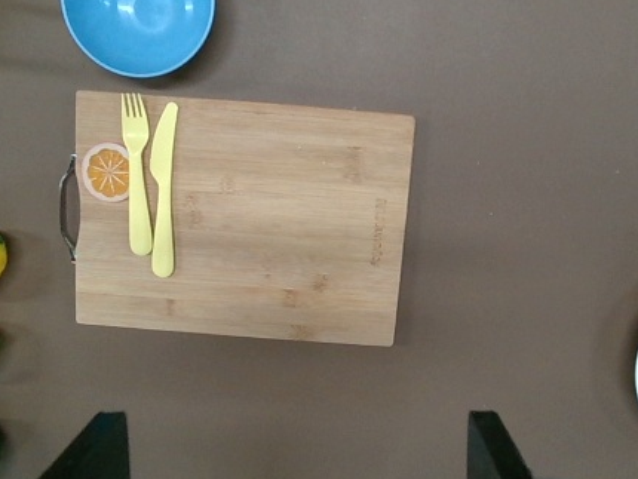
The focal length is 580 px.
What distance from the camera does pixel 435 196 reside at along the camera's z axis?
581 mm

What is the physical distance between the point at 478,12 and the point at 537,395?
0.408 m

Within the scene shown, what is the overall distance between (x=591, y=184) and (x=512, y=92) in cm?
12.6

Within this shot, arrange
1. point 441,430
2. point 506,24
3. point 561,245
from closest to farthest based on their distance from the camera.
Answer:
point 506,24 → point 561,245 → point 441,430

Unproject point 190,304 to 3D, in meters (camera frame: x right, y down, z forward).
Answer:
(-0.131, 0.066, 0.597)

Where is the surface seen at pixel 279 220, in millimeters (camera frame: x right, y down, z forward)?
(-39, -20, 575)

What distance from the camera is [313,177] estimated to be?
565 mm

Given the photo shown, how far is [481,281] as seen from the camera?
1.969 feet

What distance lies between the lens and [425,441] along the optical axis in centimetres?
64.1

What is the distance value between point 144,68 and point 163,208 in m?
0.134

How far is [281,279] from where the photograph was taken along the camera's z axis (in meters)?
0.589

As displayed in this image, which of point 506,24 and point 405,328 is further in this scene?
point 405,328

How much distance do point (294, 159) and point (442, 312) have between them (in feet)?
0.734

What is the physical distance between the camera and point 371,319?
59.6cm

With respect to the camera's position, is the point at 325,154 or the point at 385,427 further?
the point at 385,427

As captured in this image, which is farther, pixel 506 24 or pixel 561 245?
pixel 561 245

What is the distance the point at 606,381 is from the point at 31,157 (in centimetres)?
64.9

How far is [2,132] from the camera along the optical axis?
57.6 centimetres

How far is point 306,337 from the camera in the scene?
602 millimetres

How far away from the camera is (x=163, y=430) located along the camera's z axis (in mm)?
644

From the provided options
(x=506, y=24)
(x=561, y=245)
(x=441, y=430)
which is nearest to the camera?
(x=506, y=24)

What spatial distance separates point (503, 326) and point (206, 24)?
0.425 meters

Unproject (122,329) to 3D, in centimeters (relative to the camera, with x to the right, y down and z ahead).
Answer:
(-20.8, 9.5, 61.9)
